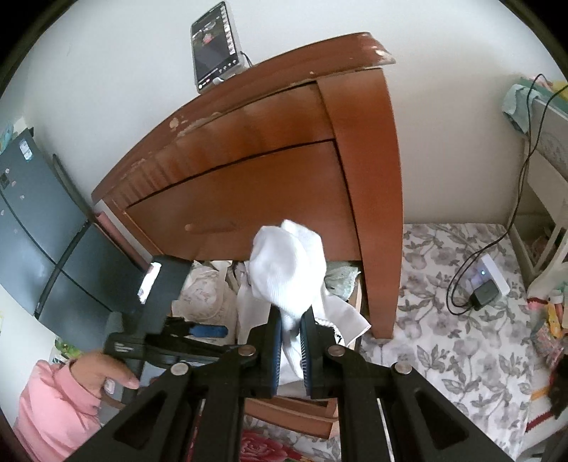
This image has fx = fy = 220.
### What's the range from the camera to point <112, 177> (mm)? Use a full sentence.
In this image, the depth of point <112, 177> is roughly 213 mm.

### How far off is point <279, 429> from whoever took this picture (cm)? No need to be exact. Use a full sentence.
Point <279, 429> is at a depth of 35 cm.

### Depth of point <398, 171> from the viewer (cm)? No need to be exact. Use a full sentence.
The camera is separated from point <398, 171> by 14 cm.

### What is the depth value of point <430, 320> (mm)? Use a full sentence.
From the lens, point <430, 320> is about 387 mm away.

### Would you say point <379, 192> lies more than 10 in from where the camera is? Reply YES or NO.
NO

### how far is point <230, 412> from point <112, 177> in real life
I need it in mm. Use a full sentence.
The actual distance between point <112, 177> and point <230, 412> is close to 312 mm.

